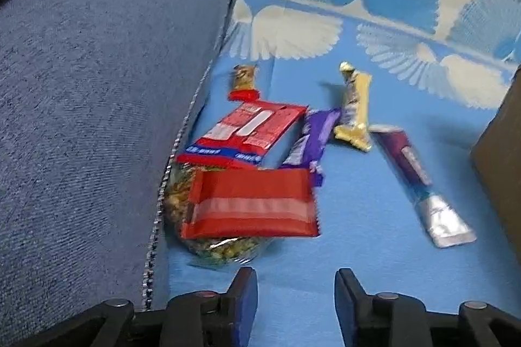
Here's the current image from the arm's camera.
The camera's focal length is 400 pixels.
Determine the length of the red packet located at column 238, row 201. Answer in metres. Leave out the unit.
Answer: 0.078
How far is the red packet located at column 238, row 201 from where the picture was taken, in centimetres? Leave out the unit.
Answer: 24.4
